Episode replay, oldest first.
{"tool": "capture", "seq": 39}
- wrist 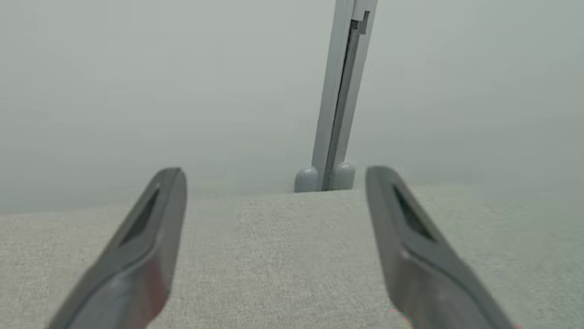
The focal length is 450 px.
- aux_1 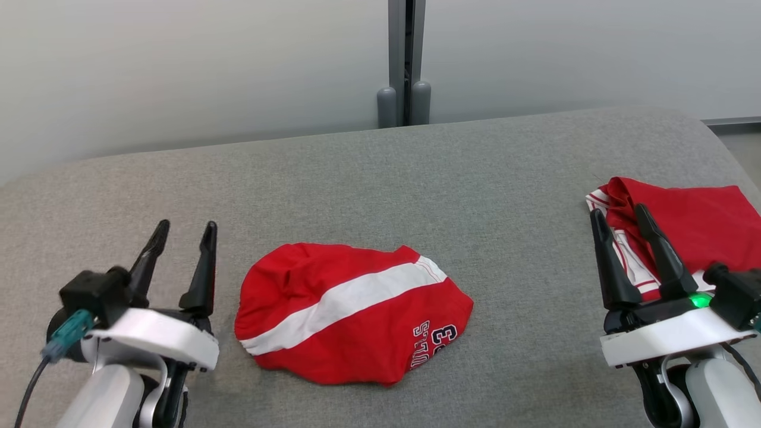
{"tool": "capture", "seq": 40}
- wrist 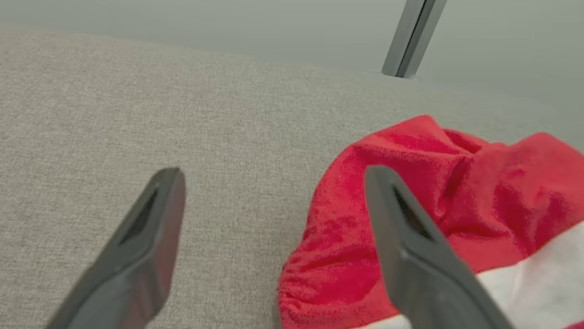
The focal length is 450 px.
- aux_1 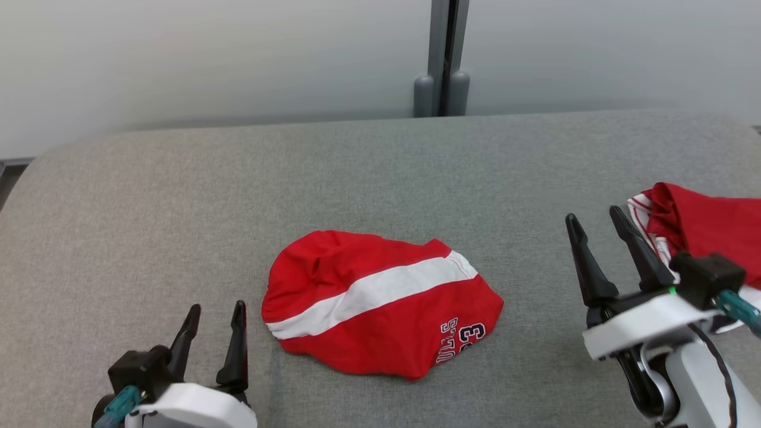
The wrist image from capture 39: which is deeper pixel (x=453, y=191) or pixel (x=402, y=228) Pixel (x=453, y=191) is more distant.
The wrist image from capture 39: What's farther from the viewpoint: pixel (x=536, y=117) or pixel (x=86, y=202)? Pixel (x=536, y=117) is deeper.
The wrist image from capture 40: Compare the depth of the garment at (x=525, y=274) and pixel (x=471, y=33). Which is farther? That would be pixel (x=471, y=33).
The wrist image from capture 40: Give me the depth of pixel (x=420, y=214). I'd estimate 3.5 inches.
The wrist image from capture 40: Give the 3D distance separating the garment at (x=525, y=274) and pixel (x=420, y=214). The distance is about 4.7 inches.
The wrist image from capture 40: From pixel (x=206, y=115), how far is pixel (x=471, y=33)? Close to 22.7 inches.
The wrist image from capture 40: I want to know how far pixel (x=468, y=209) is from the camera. 7.4 inches.
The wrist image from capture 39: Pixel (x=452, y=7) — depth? Pixel (x=452, y=7) sits about 27.6 inches away.
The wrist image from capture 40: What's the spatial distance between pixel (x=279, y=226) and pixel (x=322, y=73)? The distance is about 8.4 inches.
